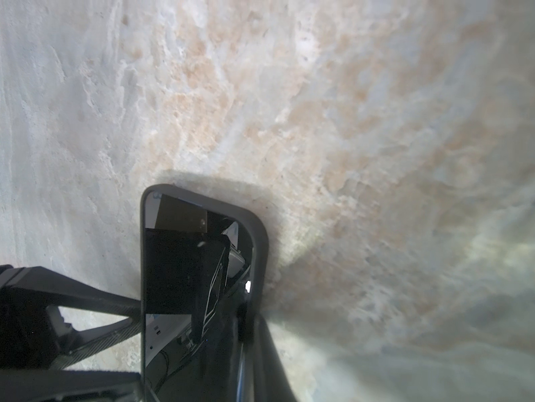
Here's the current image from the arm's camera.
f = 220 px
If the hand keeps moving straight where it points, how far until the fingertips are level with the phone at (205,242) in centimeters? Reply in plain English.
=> The axial distance from the jaws to the phone at (205,242) is 2 centimeters.
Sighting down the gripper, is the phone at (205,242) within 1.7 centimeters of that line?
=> No
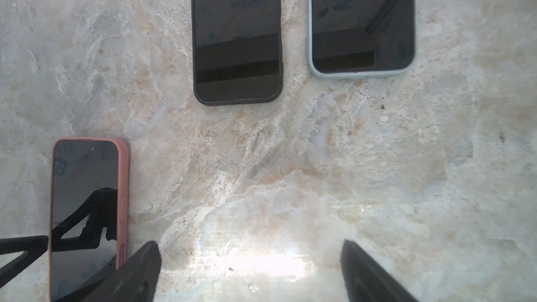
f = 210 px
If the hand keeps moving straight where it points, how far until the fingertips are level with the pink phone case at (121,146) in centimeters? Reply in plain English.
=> The axial distance from the jaws to the pink phone case at (121,146) is 10 centimeters.
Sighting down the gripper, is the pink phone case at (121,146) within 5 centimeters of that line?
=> No
